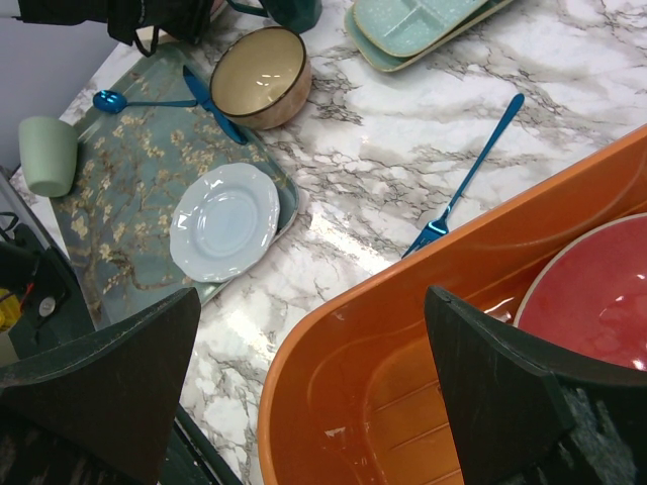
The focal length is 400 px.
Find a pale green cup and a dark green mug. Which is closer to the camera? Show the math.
Pale green cup: at (48, 140), depth ≈ 59.4 cm
Dark green mug: at (299, 15), depth ≈ 52.5 cm
Comparison: 52.5 < 59.4
Closer to the camera: dark green mug
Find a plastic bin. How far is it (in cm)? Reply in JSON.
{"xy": [354, 414], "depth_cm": 31.2}
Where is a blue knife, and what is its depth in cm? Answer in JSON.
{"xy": [196, 86], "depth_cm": 58.9}
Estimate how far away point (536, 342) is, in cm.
9.0
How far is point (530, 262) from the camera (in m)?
0.290
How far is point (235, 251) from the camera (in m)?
0.451
